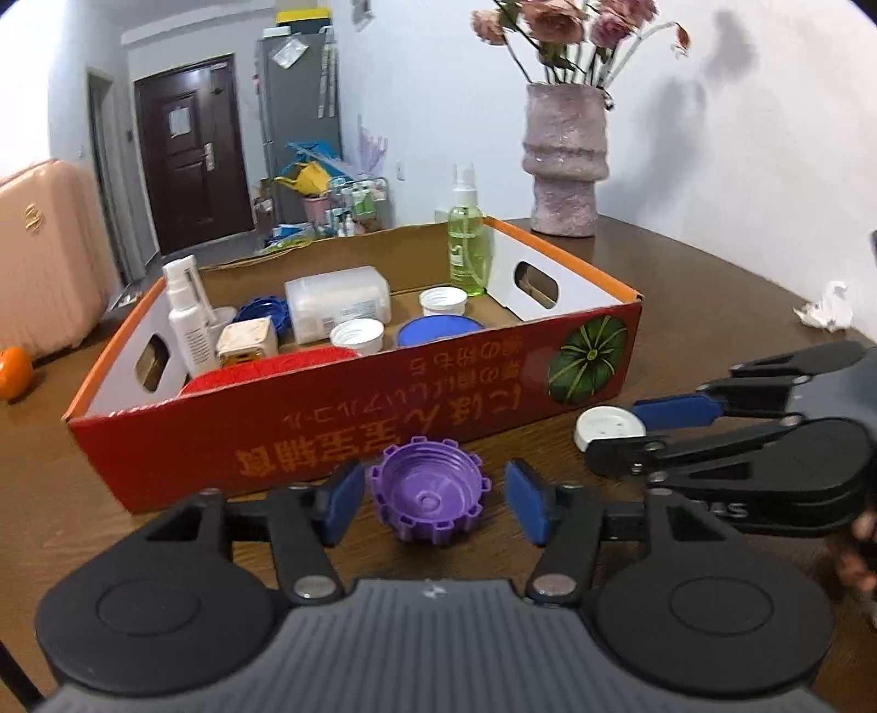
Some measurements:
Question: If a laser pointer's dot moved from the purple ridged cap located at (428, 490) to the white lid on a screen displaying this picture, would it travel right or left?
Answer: Right.

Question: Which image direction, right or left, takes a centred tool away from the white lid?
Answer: Left.

